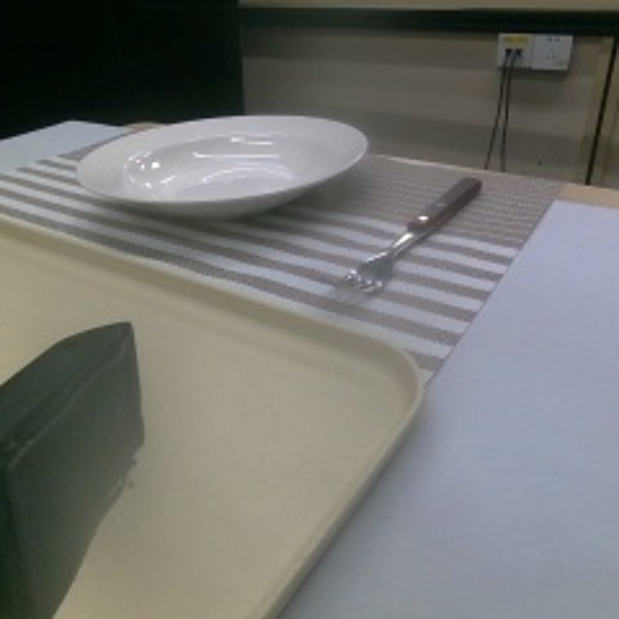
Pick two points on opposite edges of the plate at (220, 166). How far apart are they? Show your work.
Actual size ~ 19.6 cm
Opposite edges: (78, 166), (352, 166)
Apparent size = 352 - 78 = 274 px
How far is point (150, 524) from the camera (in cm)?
17.6
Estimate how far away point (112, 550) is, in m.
0.17
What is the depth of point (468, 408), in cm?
22.1
